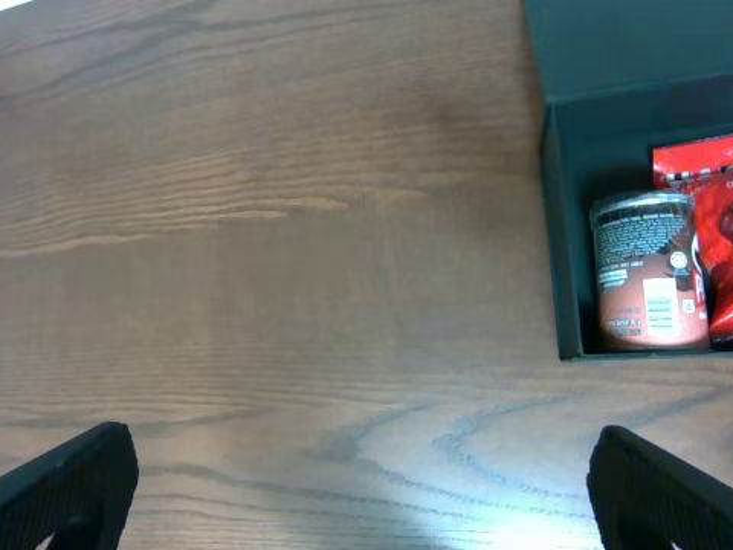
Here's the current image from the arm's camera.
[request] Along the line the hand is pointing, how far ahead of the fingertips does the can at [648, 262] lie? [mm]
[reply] around 220 mm
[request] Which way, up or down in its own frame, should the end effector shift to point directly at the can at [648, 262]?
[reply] down
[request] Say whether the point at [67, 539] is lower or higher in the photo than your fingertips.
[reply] lower
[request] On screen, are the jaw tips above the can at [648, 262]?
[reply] no
